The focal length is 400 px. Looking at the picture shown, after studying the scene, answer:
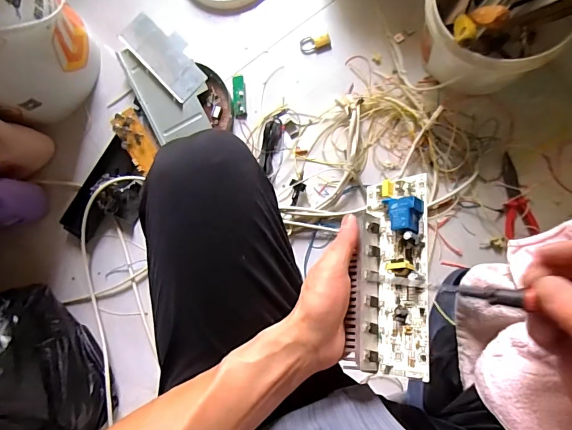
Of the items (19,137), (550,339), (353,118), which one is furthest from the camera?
(19,137)

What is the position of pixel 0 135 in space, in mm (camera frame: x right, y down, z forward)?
(-534, -148, 748)

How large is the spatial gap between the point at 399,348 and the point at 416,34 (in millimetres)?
643

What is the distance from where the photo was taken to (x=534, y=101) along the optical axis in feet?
2.395

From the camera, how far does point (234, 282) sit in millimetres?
377

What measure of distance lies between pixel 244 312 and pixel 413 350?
157mm

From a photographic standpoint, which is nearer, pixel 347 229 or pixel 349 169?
pixel 347 229

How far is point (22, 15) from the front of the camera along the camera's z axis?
62.9 cm

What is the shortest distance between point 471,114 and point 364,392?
1.758 ft

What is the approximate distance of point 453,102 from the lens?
0.747m

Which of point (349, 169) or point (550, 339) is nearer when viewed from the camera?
point (550, 339)

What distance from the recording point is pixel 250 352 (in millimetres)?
347

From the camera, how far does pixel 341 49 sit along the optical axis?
2.570 feet

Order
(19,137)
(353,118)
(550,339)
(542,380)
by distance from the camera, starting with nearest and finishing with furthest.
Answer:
(550,339)
(542,380)
(353,118)
(19,137)

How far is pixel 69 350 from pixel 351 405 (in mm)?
567

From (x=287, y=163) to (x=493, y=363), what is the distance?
19.75 inches

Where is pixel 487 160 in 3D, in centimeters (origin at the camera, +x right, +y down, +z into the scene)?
(36.2, -9.8, 71.8)

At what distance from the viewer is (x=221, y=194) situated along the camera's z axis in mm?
369

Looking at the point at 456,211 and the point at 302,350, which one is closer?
the point at 302,350

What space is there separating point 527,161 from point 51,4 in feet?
2.884

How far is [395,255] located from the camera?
0.395 meters

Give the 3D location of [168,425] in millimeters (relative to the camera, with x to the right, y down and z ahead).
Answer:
(-93, 166, 315)

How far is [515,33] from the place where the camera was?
0.722 meters
